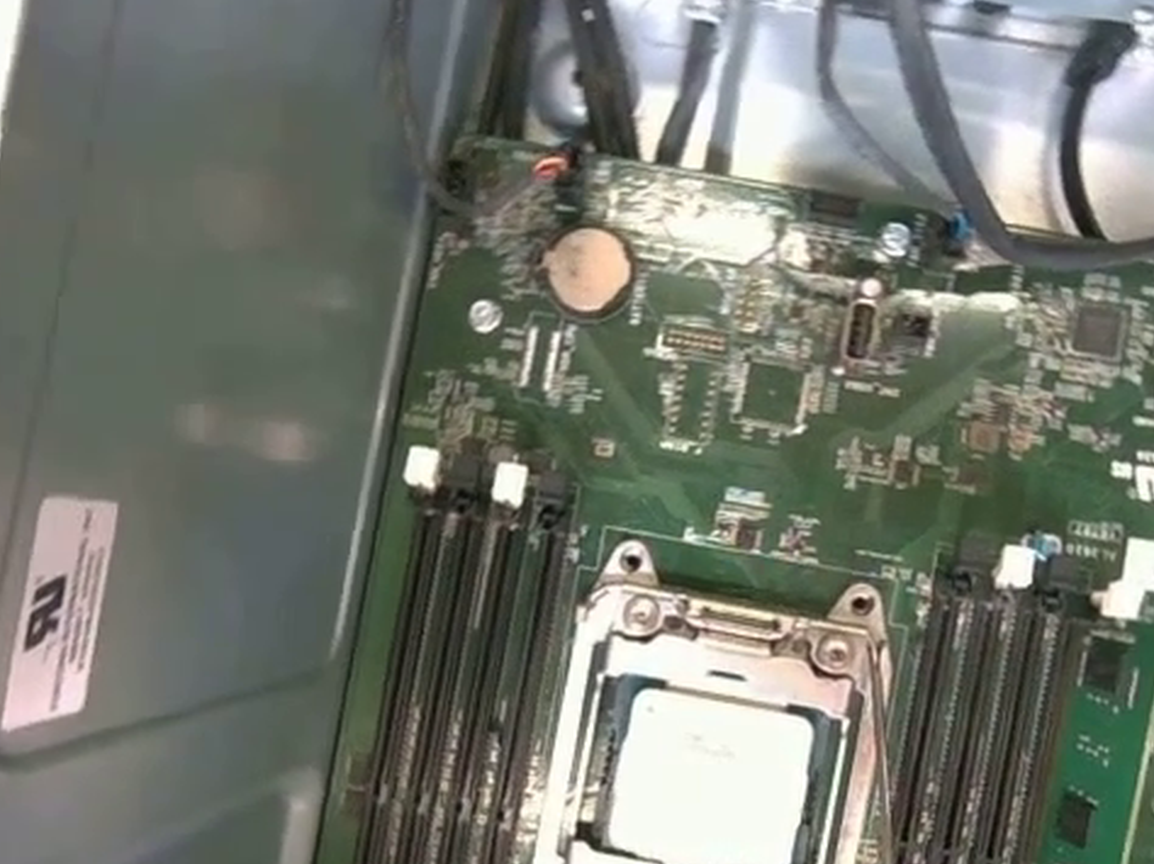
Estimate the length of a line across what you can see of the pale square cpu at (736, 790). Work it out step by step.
Real span ~ 4.5 cm
Opposite edges: (615, 767), (806, 804)
Span in pixels = sqrt((806 - 615)**2 + (804 - 767)**2) = 195 px
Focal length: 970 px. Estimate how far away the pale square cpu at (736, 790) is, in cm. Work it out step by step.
Distance from the camera = focal length * real span / span in pixels = 970 * 4.5 / 195 = 22.4 cm
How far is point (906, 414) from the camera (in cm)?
23.2
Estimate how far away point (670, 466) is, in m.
0.234
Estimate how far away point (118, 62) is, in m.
0.116
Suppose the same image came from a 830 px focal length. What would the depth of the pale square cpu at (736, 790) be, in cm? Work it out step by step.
Distance from the camera = focal length * real span / span in pixels = 830 * 4.5 / 195 = 19.2 cm
